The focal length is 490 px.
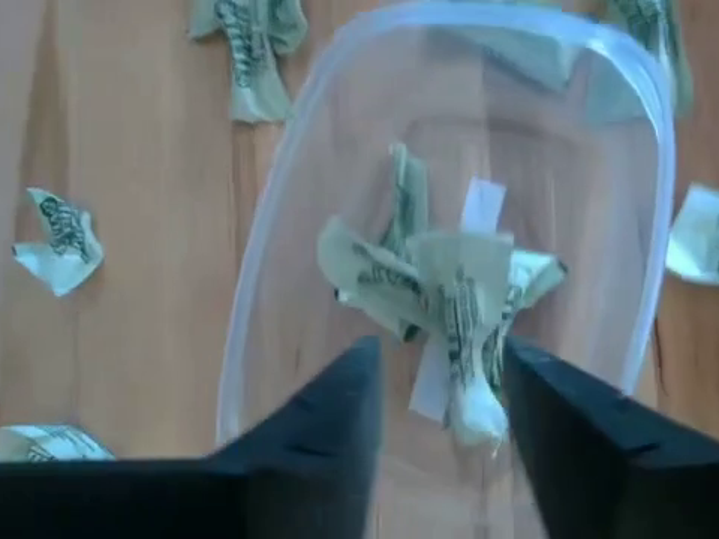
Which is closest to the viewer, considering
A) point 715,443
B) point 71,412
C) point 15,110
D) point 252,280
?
point 715,443

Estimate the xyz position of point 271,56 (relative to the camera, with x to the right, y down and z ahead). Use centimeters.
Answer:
(-3.2, -8.0, 18.4)

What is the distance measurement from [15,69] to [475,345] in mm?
249

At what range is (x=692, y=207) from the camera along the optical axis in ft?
0.432

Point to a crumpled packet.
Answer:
(462, 367)

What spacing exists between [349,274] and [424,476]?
71 mm

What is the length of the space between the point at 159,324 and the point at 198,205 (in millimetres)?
50

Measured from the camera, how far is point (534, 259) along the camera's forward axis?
140 millimetres

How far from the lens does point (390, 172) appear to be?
171 millimetres

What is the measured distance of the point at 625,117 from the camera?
5.65 inches

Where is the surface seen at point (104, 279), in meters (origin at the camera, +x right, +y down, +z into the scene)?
(-0.107, 0.004, 0.212)

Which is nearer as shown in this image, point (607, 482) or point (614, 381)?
point (607, 482)

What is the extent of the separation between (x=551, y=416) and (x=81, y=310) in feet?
0.668

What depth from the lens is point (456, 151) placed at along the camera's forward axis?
16.3cm

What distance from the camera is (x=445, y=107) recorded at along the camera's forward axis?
0.543 ft

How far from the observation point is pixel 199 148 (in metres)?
0.200

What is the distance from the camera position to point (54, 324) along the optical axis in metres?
0.219

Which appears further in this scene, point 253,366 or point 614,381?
point 253,366
